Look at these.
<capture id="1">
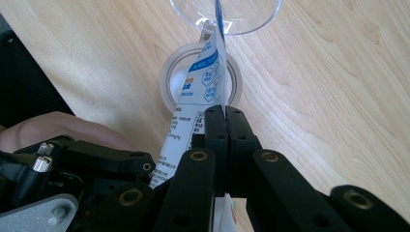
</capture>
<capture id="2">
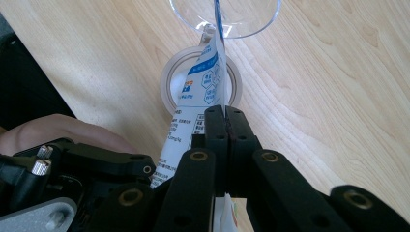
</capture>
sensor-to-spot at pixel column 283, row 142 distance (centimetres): 30
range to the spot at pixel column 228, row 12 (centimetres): 30
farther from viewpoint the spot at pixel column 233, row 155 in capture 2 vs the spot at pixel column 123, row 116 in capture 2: spot at pixel column 123, row 116 in capture 2
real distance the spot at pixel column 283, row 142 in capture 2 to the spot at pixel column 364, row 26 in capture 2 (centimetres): 22
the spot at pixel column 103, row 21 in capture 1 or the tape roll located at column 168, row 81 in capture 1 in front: tape roll located at column 168, row 81 in capture 1
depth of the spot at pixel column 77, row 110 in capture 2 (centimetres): 28
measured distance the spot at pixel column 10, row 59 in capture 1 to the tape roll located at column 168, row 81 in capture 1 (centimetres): 31
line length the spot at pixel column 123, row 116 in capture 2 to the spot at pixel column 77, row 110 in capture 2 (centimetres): 6
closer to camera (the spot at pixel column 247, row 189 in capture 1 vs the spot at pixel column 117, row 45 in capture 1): spot at pixel column 247, row 189 in capture 1
